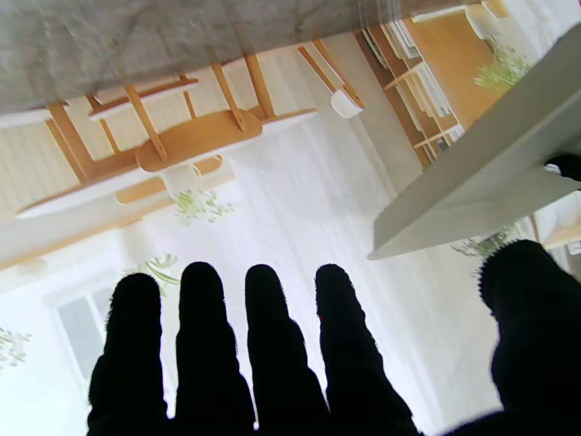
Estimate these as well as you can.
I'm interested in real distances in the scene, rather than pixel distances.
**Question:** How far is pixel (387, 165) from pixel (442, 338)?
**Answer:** ~11.1 in.

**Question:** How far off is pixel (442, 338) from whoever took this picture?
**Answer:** ~19.6 in.

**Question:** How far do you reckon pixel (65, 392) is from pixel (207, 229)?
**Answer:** ~9.8 in.

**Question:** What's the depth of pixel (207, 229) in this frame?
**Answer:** ~17.7 in.

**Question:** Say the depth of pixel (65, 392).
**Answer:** ~15.4 in.

